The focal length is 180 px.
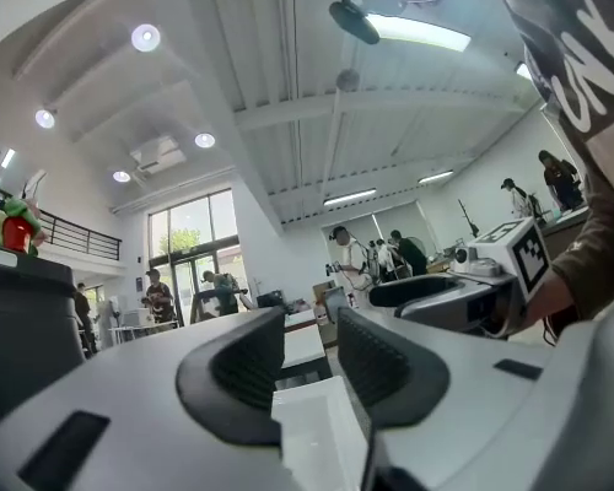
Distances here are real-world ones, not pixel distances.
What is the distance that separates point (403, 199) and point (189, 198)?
21.397 ft

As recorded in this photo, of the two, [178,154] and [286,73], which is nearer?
[286,73]

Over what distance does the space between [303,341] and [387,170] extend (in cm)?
360.5

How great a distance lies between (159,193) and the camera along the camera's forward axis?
4.466 meters

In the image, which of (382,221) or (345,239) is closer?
(345,239)

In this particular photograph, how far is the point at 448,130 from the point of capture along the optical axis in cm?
259.1

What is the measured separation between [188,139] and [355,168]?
14.163 feet

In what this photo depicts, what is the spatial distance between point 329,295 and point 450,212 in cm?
457.1

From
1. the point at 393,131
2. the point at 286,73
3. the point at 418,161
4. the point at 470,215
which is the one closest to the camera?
the point at 286,73

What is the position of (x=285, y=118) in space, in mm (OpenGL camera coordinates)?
(-214, 1213, -1527)

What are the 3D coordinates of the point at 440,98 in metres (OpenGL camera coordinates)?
(1.760, 1.864, -1.645)

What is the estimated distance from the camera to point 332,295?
445.1cm

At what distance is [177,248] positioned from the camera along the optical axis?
4803 mm

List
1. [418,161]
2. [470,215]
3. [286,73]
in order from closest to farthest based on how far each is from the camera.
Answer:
[286,73]
[418,161]
[470,215]

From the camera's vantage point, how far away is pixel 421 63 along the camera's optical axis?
122.5cm

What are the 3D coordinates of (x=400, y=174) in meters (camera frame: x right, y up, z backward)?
(2.055, 1.500, -3.582)

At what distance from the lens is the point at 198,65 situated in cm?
79.7

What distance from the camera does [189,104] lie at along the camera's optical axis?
10.839ft

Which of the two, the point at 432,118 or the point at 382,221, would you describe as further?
the point at 382,221

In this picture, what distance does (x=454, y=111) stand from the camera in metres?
2.051

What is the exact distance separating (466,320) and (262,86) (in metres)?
1.980

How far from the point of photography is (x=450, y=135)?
9.043 feet

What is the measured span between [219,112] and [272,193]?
6.756ft
